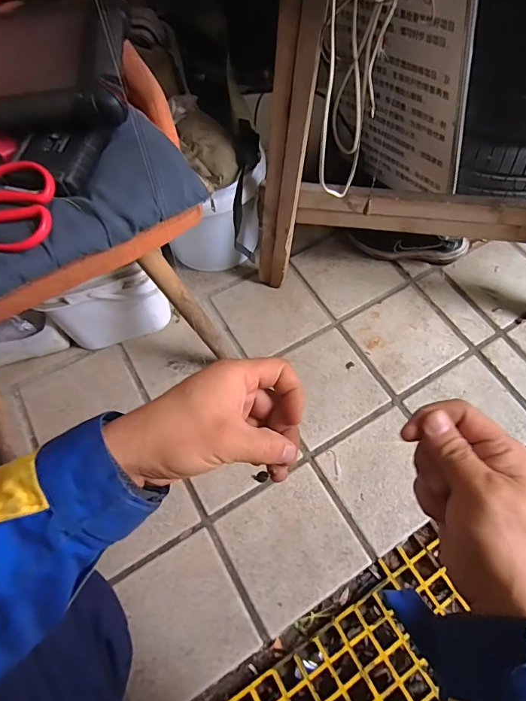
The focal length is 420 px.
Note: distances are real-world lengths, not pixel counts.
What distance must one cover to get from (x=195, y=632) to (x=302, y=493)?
269mm

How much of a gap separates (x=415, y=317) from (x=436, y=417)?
2.232ft

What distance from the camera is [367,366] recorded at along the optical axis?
87.1cm

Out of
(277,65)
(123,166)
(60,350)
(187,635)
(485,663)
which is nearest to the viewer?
(485,663)

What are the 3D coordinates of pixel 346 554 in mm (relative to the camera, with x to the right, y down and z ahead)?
(143, 345, 710)

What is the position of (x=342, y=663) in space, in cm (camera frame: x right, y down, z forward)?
(12.4, 47.9, 64.4)

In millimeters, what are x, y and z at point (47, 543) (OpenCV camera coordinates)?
(-133, 120, 276)

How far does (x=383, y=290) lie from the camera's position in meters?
0.954

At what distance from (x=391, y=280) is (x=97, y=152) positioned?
2.212 feet

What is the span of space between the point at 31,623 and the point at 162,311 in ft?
2.115

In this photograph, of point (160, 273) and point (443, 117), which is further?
point (443, 117)

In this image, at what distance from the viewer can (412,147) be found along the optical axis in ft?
2.756

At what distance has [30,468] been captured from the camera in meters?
0.282

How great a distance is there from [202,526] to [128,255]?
476 mm

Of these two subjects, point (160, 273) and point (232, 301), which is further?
point (232, 301)

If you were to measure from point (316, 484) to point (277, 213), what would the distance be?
50.9 centimetres

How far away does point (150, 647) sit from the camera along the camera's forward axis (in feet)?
2.214

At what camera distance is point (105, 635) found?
1.238 feet

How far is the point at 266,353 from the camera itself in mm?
892

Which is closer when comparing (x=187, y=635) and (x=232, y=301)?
(x=187, y=635)

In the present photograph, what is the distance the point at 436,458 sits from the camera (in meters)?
0.278

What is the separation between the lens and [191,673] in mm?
649

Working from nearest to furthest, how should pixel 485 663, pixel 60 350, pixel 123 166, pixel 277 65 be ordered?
pixel 485 663
pixel 123 166
pixel 277 65
pixel 60 350
